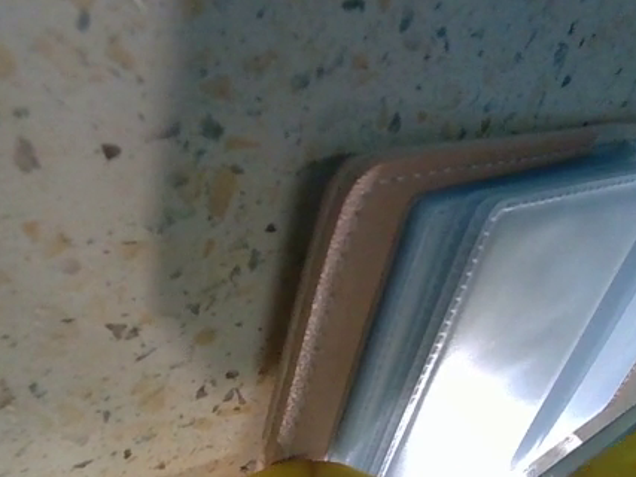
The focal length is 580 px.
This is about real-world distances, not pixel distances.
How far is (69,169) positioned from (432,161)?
42mm

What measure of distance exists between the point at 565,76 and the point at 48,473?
0.301 feet

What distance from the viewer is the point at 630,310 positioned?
14.1 cm

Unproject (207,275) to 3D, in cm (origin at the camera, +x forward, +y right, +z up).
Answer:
(6.6, -1.3, -0.4)

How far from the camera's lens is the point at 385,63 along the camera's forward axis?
0.067 meters

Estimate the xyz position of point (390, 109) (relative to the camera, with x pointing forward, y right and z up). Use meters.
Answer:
(0.071, 0.009, 0.015)

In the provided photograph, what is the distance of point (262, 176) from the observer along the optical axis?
0.064 meters

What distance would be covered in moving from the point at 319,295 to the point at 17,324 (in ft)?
0.113

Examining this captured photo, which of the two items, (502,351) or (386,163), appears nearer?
(386,163)

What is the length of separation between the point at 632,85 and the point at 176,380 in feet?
0.311

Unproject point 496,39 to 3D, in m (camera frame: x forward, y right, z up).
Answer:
(0.077, 0.023, 0.026)

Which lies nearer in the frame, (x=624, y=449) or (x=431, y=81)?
(x=431, y=81)

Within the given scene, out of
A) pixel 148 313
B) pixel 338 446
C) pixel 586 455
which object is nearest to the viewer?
pixel 148 313

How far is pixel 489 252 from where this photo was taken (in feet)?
0.260

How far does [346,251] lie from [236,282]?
0.014 m

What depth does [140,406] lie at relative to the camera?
0.070 metres

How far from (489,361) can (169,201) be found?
0.067 meters

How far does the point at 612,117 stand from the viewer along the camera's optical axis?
11.0cm

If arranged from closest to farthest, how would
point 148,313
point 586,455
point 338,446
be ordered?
point 148,313 → point 338,446 → point 586,455

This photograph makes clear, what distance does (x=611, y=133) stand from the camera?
10.5cm

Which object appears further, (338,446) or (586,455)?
(586,455)

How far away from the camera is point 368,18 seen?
62 mm

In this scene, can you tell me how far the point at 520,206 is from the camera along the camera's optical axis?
0.078 m
